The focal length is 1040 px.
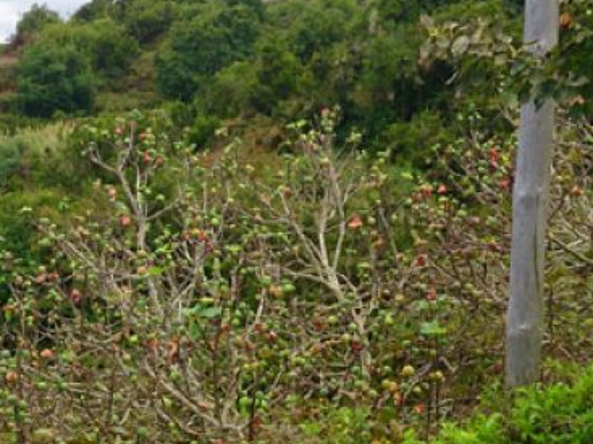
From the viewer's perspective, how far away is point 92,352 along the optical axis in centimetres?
488

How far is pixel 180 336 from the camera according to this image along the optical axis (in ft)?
13.6

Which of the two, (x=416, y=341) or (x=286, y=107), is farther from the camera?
(x=286, y=107)

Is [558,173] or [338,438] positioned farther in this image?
[558,173]

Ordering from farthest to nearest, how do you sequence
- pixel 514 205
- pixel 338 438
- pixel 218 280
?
pixel 218 280 → pixel 514 205 → pixel 338 438

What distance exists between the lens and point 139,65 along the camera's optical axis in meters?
37.4

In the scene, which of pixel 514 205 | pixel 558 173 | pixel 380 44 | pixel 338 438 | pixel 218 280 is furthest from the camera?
pixel 380 44

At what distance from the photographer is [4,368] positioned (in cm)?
441

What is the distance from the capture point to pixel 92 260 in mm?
5027

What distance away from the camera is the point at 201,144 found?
1639 cm

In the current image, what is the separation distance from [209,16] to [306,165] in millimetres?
28230

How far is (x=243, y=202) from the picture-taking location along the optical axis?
7.52 metres

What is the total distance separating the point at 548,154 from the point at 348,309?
3.85 ft

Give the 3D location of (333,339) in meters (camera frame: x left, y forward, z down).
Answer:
(-0.16, 4.41, 0.50)

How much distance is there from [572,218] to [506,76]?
8.34ft

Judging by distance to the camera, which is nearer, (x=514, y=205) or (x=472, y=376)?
(x=514, y=205)

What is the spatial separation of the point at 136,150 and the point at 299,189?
111cm

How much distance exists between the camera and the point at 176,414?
14.0 ft

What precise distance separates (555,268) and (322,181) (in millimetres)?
1609

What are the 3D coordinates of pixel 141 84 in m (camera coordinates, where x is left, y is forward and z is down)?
(5.39, 35.78, -4.77)

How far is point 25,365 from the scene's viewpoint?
4445 millimetres

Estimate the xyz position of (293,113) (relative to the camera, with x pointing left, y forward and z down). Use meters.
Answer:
(0.06, 16.25, -1.69)

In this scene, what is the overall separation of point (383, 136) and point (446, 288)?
8812 mm
